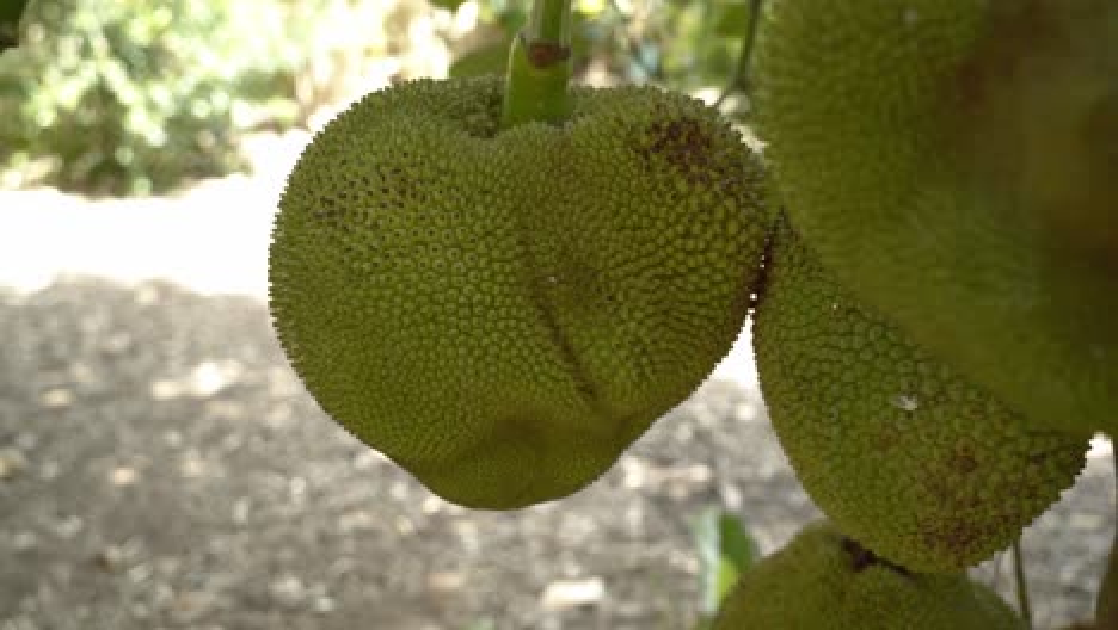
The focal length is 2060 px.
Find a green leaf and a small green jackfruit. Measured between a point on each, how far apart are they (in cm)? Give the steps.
Green leaf: at (722, 554), depth ≈ 126.7 cm
Small green jackfruit: at (514, 280), depth ≈ 82.3 cm
Gap in the image plane ≈ 20.0 cm
Depth gap = 126.7 - 82.3 = 44.4 cm
Total distance = √(gap in the image plane² + depth gap²) = √(20.0² + 44.4²) = 48.7 cm
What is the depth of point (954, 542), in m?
0.761
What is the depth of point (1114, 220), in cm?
63.2
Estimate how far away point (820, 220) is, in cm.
69.2
